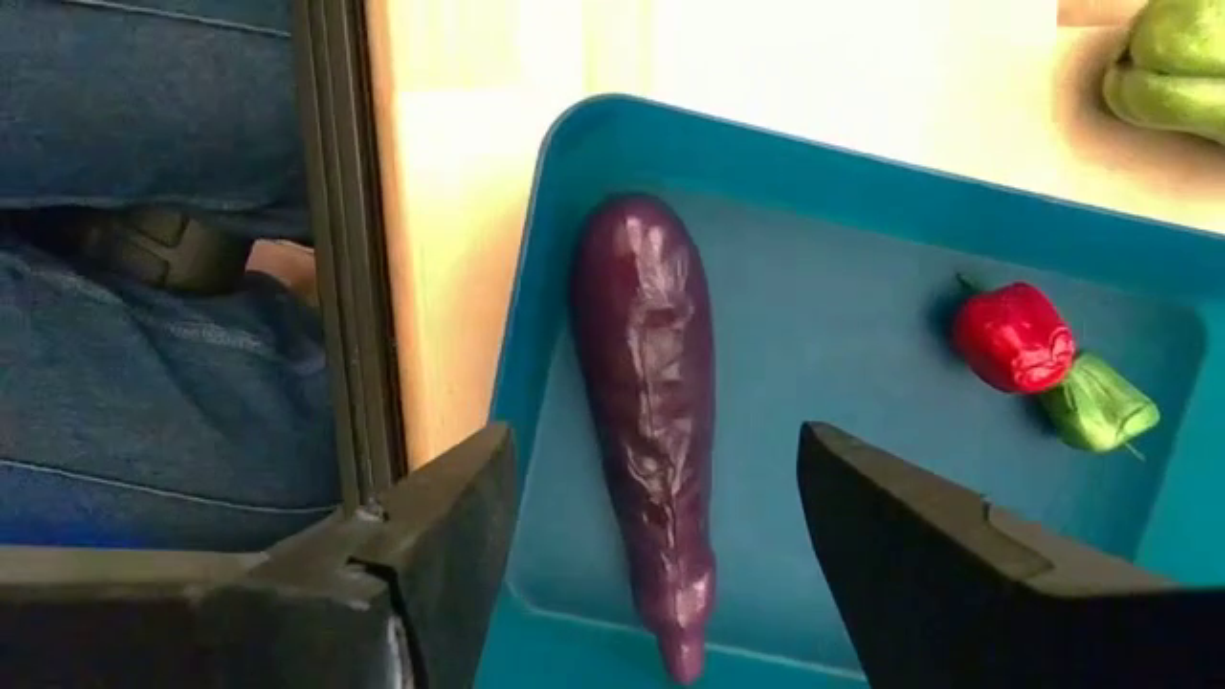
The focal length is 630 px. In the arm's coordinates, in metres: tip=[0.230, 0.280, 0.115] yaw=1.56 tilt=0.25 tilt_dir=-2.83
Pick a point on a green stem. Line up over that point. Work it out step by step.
Green stem: pixel (1099, 404)
Going straight down, the gripper lands at: (668, 375)
Error right in the picture: about 0.145 m
Error up in the picture: about -0.012 m
Picture right, in the arm's axes = (cos(yaw), sin(yaw)) = (cos(1.56), sin(1.56)) = (0.011, 1.000)
Picture up, in the arm's axes = (-sin(yaw), cos(yaw)) = (-1.000, 0.011)
Move = error right * picture right + error up * picture up = 0.145 * (0.011, 1.000) + (-0.012) * (-1.000, 0.011) = (0.014, 0.145) m
Target = tip + move = (0.230, 0.280) + (0.014, 0.145) = (0.244, 0.425) m
Length of the move = sqrt(0.014^2 + 0.145^2) = 0.146 m
Lined up to begin with (within 0.02 m)? 0.146 >= 0.02, so no
